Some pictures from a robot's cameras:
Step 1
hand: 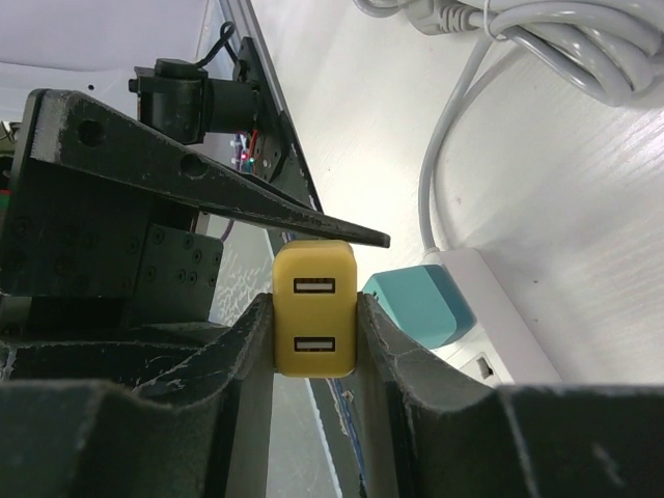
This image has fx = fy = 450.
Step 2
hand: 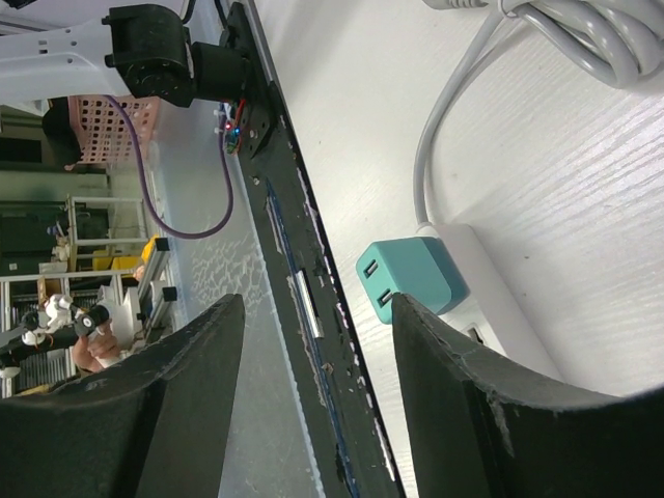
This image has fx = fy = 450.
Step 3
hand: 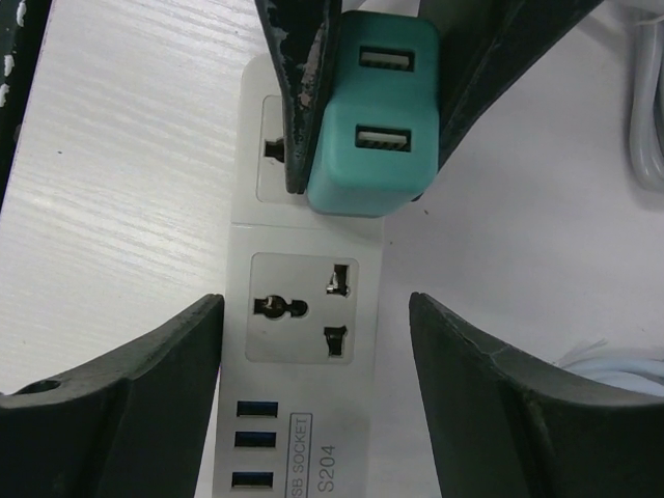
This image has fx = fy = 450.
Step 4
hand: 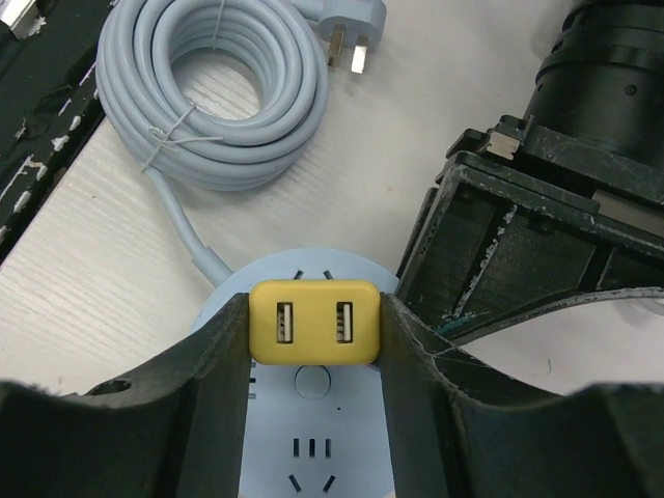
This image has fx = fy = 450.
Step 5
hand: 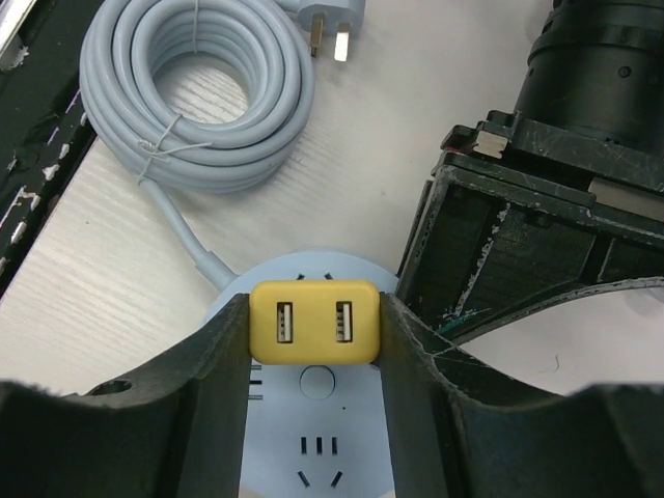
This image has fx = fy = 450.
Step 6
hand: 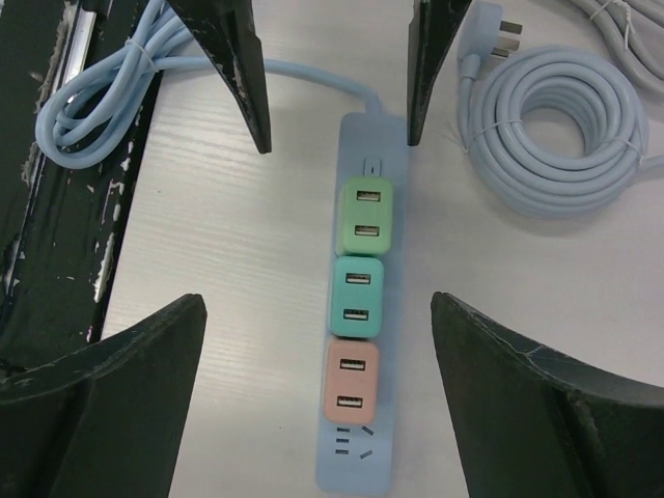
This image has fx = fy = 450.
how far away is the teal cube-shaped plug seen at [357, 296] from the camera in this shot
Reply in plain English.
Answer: 224 mm, roughly.
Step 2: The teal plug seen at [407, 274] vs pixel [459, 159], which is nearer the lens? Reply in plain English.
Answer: The teal plug seen at [407, 274] is closest.
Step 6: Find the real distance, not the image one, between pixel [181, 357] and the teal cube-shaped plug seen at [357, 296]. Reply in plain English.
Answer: approx 115 mm
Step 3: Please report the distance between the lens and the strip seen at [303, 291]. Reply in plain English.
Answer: Estimated at 139 mm.
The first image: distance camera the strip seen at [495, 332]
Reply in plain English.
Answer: The camera is 232 mm from the strip seen at [495, 332].
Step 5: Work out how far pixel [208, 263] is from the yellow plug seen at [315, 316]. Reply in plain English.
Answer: Estimated: 108 mm.
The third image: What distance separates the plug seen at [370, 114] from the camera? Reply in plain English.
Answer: That's 96 mm.
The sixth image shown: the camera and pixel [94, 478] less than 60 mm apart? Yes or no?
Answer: no
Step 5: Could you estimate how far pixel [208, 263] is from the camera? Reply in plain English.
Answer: About 225 mm.
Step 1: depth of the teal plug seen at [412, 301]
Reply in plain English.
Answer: Maybe 226 mm.
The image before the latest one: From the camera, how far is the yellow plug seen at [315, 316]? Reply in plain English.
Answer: Looks like 135 mm.
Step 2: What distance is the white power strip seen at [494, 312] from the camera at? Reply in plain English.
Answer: Depth: 239 mm.
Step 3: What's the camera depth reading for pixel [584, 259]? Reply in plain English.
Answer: It's roughly 210 mm from the lens.
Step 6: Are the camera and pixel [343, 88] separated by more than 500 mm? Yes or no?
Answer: no
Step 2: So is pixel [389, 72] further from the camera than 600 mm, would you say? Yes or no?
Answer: no
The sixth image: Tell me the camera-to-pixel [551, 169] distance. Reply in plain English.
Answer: Close to 264 mm.
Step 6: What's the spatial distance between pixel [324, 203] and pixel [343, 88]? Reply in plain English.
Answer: Roughly 82 mm in a straight line.
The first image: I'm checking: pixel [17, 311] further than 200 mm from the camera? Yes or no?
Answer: no
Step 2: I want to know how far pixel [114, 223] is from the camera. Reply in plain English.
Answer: It's roughly 4924 mm from the lens.
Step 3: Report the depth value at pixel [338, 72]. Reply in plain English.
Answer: Maybe 95 mm.
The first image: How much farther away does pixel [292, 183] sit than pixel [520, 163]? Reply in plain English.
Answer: Around 242 mm, I think.
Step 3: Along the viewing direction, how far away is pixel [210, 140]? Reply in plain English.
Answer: Estimated at 186 mm.
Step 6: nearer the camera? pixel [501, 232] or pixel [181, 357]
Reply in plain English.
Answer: Pixel [181, 357] is nearer the lens.
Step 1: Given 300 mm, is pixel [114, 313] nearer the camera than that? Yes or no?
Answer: yes
